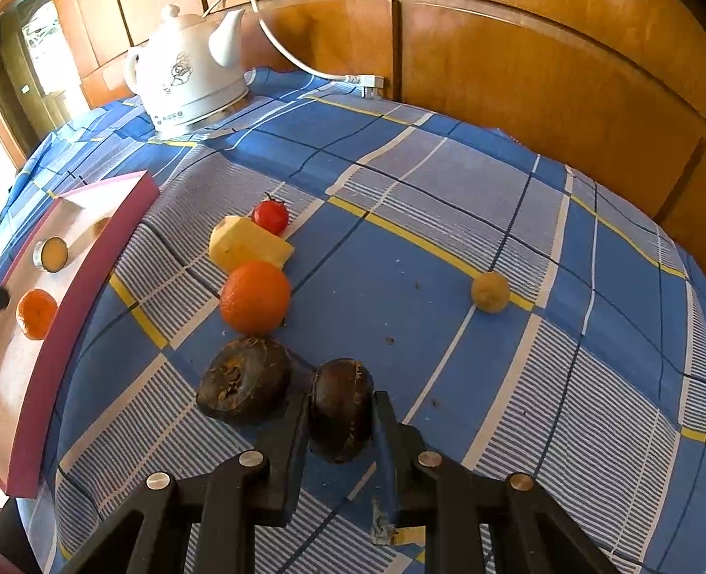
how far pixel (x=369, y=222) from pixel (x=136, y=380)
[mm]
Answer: roughly 187 millimeters
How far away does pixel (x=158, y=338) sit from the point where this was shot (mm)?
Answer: roughly 164 millimeters
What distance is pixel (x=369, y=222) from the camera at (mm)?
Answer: roughly 214 millimeters
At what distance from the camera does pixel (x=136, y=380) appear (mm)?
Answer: roughly 147 millimeters
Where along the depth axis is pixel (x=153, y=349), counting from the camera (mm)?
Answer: roughly 160 millimeters
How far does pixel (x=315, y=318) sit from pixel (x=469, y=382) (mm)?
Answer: roughly 93 millimeters
